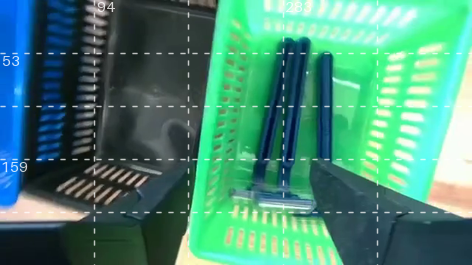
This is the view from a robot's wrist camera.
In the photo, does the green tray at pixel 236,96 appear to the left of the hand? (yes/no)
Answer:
yes
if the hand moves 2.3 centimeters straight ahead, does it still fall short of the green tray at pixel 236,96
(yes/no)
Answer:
yes
